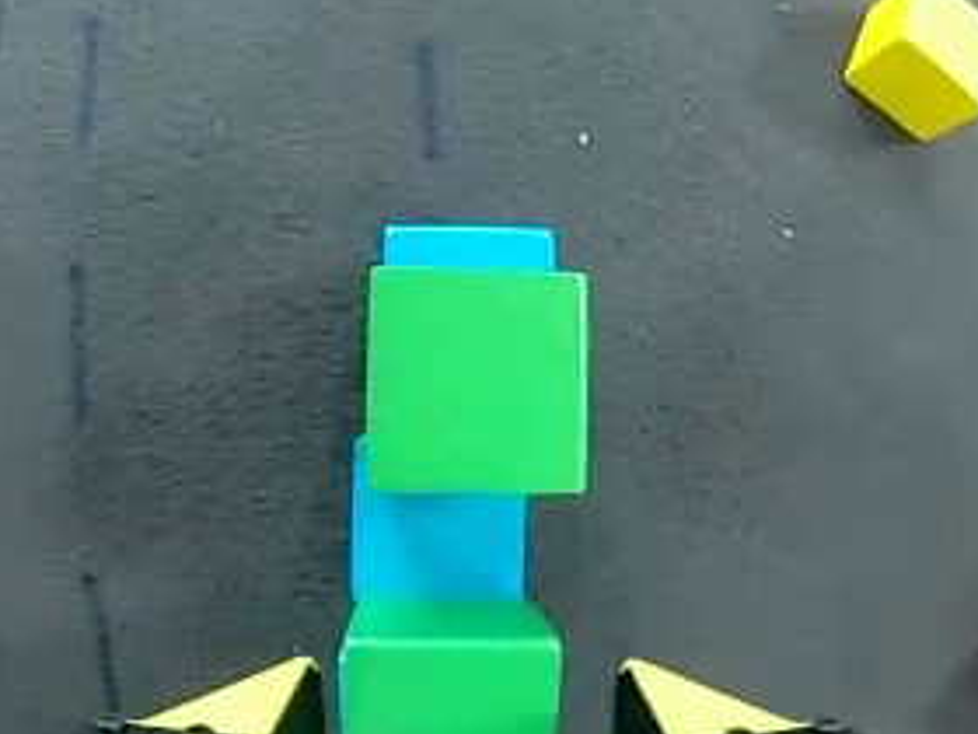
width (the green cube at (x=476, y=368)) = 3 centimeters
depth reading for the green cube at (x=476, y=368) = 10 centimeters
